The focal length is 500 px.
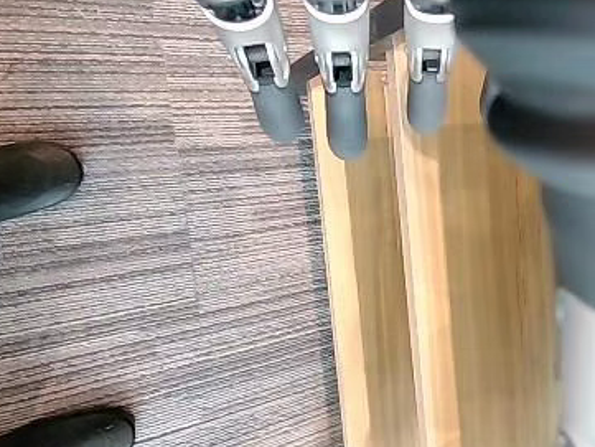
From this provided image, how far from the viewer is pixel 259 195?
0.608 metres

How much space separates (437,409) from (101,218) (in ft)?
1.280

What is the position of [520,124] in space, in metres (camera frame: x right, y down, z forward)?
(0.028, -0.012, 0.058)

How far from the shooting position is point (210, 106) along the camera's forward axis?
57.9cm

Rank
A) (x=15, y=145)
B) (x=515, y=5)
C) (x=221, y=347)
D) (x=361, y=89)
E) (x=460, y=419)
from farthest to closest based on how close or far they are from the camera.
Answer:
(x=221, y=347)
(x=15, y=145)
(x=460, y=419)
(x=361, y=89)
(x=515, y=5)

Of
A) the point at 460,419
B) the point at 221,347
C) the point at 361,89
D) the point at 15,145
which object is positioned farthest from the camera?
the point at 221,347

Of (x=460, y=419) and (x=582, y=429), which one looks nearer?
(x=582, y=429)

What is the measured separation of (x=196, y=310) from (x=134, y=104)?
9.30 inches

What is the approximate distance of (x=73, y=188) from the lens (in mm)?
534

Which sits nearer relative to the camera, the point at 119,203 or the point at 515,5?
the point at 515,5

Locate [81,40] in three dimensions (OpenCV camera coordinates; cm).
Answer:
(-21.2, -18.4, 53.4)

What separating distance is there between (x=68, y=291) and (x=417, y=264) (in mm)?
378

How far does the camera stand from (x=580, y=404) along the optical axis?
0.068 metres

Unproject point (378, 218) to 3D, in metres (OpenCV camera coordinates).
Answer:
(0.091, -0.006, 0.544)

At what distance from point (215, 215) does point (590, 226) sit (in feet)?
1.812

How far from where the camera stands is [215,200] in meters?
0.591

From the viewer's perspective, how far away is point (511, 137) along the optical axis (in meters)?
0.060

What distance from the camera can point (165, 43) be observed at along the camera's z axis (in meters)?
0.559

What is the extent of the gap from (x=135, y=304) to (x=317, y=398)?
258mm

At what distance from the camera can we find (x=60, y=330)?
55.6 centimetres

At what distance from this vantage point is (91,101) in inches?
21.34

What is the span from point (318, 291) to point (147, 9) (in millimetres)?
375

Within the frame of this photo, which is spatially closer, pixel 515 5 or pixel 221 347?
pixel 515 5
